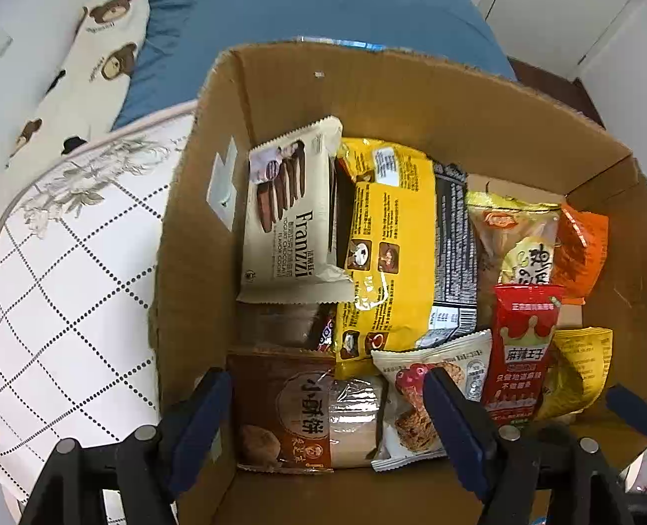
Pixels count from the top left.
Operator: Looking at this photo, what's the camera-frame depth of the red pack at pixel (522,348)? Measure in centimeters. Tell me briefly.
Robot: About 16.8 centimeters from the camera.
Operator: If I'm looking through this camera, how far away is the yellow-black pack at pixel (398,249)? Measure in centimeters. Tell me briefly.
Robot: Maybe 17.2 centimeters.
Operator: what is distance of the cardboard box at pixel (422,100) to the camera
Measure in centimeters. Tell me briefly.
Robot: 16.4 centimeters.
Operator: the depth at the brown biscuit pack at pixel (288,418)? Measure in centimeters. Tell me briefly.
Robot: 16.1 centimeters from the camera.
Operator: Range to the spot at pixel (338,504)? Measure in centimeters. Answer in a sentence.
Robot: It's about 12.9 centimeters away.
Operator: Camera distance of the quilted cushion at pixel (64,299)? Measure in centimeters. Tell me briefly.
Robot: Looks like 17.6 centimeters.
